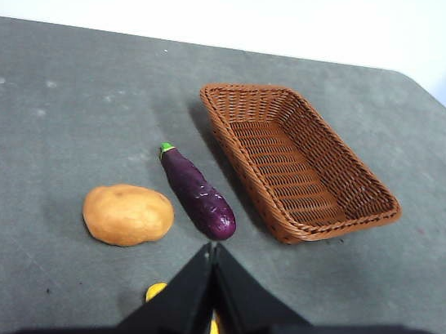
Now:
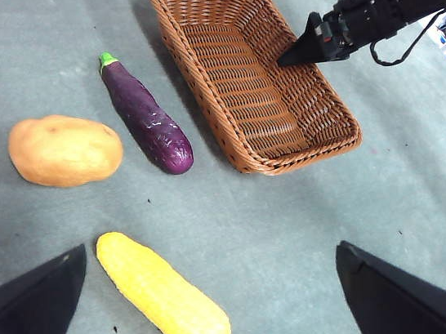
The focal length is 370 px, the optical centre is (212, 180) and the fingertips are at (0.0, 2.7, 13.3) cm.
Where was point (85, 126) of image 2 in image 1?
[145, 192]
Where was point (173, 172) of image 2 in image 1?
[217, 238]
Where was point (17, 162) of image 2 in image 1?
[88, 219]
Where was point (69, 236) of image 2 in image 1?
[123, 288]
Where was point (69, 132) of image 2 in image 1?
[131, 196]
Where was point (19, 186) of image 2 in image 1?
[87, 243]
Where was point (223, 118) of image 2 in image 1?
[263, 189]
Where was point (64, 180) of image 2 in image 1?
[123, 238]
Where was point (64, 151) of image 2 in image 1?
[126, 211]
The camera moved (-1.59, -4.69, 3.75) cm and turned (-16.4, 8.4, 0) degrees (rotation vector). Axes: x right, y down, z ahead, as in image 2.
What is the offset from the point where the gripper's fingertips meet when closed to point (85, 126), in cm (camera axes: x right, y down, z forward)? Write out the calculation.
Match in image 1: (145, 192)
Lens distortion: small
Without the rotation = (145, 192) rotated by (16.4, -8.4, 0) degrees = (83, 82)
Shift in y = 82 - 126 = -44 px
Pixels from centre = 82 - 180 = -98 px
Depth = (focal length · move down - pixels from centre · move ahead) / shift = (370 · (-4.69) - (-98) · 3.75) / (-44) = (-1735.3 - (-367.5)) / (-44) = -1367.8 / (-44) = 31.1 cm
Right of the camera = (x - centre x) · depth / focal length = (85 - 212) · 31.1 / 370 = -10.7 cm
Down from the camera = (y - centre y) · depth / focal length = (126 - 180) · 31.1 / 370 = -4.5 cm
From the fingertips = (right, down, depth) - fingertips = (-10.7, -4.5, 31.1) - (0.0, 2.7, 13.3) = (-10.7, -7.2, 17.8) cm
Between the fingers? no
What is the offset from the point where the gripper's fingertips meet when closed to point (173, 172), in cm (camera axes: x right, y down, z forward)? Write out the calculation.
Match in image 1: (217, 238)
Lens distortion: small
Without the rotation = (217, 238) rotated by (16.4, -8.4, 0) degrees = (162, 131)
Shift in y = 131 - 172 = -41 px
Pixels from centre = 131 - 180 = -49 px
Depth = (focal length · move down - pixels from centre · move ahead) / shift = (370 · (-4.69) - (-49) · 3.75) / (-41) = (-1735.3 - (-183.75)) / (-41) = -1551.55 / (-41) = 37.8 cm
Right of the camera = (x - centre x) · depth / focal length = (173 - 212) · 37.8 / 370 = -4.0 cm
Down from the camera = (y - centre y) · depth / focal length = (172 - 180) · 37.8 / 370 = -0.8 cm
From the fingertips = (right, down, depth) - fingertips = (-4.0, -0.8, 37.8) - (0.0, 2.7, 13.3) = (-4.0, -3.5, 24.5) cm
Between the fingers? no
